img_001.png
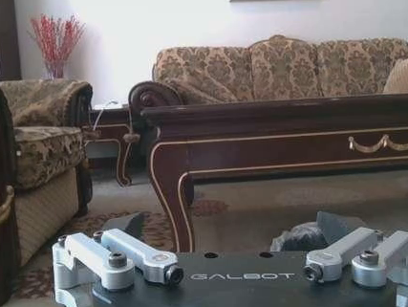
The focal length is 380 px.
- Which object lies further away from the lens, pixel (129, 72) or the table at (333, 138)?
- Pixel (129, 72) lies farther out.
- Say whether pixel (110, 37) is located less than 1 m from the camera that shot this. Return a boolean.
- false
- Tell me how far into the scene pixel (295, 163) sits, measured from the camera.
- 1.14 m or so.
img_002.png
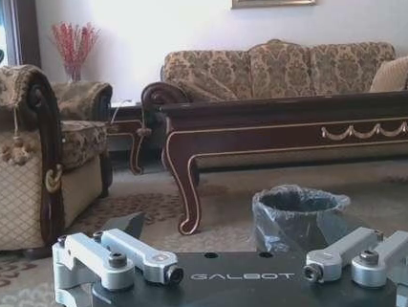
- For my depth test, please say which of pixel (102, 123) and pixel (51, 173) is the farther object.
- The farther one is pixel (102, 123).
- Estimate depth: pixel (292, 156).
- Its depth is about 2.57 m.
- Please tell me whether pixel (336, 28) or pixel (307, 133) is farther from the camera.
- Pixel (336, 28) is more distant.
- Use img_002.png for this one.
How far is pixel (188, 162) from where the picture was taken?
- It's roughly 1.45 m from the lens.
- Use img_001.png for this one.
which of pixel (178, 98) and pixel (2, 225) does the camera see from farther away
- I think pixel (178, 98).
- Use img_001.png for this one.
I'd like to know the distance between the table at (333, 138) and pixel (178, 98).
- Best guess: 1.28 m.
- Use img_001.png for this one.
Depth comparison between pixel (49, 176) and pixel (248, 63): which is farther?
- That's pixel (248, 63).
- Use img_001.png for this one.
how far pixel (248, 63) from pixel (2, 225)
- They're about 2.25 m apart.
